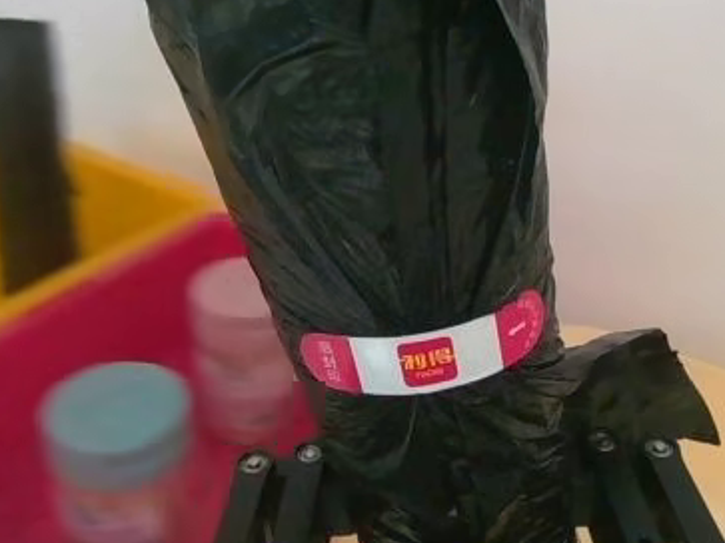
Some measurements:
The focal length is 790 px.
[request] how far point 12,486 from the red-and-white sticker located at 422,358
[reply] 31.4 cm
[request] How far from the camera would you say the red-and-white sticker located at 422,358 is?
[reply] 10.8 cm
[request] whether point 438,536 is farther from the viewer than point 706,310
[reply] No
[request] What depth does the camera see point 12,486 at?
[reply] 36.4 cm
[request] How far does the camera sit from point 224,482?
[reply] 37.5 cm
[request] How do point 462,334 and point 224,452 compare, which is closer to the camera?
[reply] Point 462,334
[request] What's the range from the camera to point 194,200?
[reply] 46.4 cm
